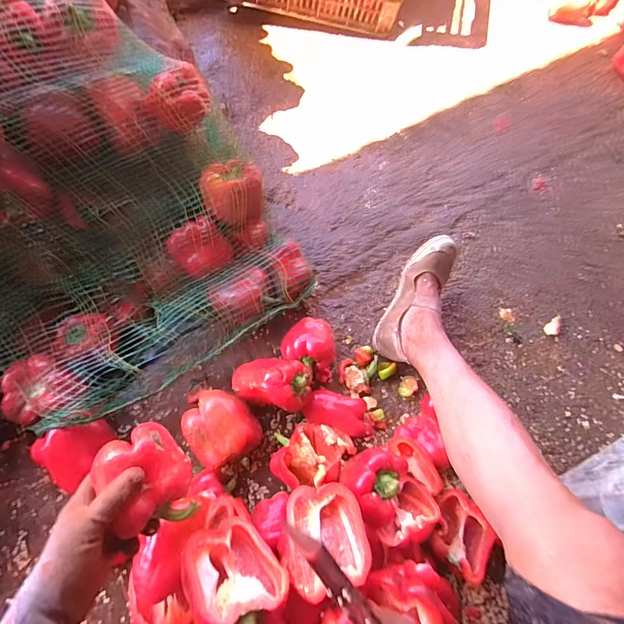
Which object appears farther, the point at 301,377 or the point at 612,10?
the point at 612,10

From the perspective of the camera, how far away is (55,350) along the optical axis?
575 millimetres

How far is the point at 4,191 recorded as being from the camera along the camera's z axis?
0.500 meters

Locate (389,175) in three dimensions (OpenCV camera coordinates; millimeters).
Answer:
(175, -308, 903)

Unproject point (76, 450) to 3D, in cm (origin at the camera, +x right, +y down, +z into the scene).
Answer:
(-32.0, 18.9, 54.3)

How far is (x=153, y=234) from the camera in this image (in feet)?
1.918

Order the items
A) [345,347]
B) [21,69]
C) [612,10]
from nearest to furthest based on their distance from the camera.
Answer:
[21,69] < [345,347] < [612,10]

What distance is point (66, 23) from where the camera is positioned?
1.626 ft

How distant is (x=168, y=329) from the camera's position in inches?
23.52

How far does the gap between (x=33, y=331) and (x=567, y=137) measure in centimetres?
119.3

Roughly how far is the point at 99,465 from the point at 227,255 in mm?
353

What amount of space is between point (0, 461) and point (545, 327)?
3.126 ft

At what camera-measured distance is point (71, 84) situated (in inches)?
19.75

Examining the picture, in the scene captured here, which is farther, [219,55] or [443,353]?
[219,55]

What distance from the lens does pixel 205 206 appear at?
599 mm

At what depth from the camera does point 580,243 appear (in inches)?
33.61

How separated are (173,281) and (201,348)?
0.111 metres

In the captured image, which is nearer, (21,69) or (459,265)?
(21,69)

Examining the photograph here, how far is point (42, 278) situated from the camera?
55.4 cm

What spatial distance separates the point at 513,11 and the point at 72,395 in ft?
5.058

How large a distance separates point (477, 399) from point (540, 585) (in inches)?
8.44

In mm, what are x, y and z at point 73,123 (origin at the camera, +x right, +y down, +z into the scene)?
(-303, -239, 505)

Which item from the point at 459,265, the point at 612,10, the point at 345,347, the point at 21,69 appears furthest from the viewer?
the point at 612,10
